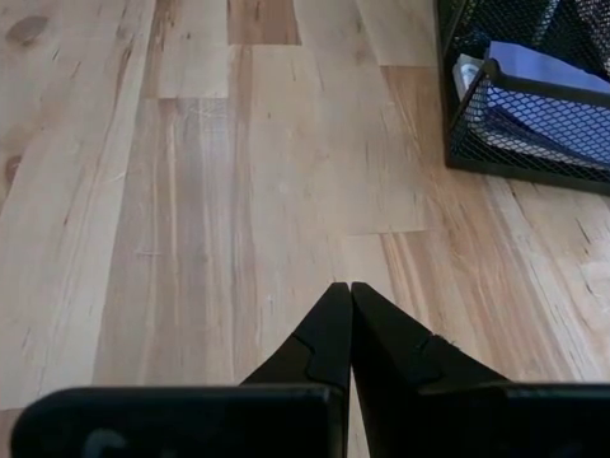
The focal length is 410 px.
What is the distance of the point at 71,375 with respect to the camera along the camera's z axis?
0.433 ft

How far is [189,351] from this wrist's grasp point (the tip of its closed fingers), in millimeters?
64

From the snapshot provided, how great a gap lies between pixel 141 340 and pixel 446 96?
197mm

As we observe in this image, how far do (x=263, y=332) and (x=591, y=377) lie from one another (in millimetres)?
121

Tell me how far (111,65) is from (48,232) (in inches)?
4.23

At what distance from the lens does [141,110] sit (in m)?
0.204

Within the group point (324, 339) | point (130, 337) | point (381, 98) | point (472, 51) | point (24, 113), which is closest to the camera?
point (324, 339)

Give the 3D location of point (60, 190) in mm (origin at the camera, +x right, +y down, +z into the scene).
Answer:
(-101, -16, 173)

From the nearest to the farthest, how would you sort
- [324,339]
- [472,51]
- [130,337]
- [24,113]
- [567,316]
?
[324,339] < [130,337] < [567,316] < [24,113] < [472,51]

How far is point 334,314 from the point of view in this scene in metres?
0.084

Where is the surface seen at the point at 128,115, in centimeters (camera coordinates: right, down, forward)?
(-8.5, -5.5, 20.2)

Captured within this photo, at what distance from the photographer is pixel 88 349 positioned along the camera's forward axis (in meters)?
0.137

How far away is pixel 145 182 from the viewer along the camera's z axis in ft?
0.588

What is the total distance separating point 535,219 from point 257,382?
17.6cm

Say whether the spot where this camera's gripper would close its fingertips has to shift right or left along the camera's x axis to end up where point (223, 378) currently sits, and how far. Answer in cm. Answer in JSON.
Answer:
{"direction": "left", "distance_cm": 4.0}

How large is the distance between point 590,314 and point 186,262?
162mm

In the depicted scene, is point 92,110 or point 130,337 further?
point 92,110

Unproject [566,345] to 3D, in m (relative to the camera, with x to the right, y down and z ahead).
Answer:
(0.100, 0.044, 0.154)

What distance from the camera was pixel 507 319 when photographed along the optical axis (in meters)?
0.158

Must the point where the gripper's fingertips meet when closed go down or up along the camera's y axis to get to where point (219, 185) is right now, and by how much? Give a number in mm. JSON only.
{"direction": "up", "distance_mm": 38}

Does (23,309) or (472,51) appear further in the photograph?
(472,51)

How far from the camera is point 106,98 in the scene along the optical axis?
0.678 feet

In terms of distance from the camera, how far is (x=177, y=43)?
9.39 inches

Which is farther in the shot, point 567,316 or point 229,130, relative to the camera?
point 229,130

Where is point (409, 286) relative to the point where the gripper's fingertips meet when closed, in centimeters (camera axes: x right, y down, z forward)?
(2.9, 0.4, 5.4)

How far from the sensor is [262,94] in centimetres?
22.0

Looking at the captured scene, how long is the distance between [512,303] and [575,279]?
0.034 metres
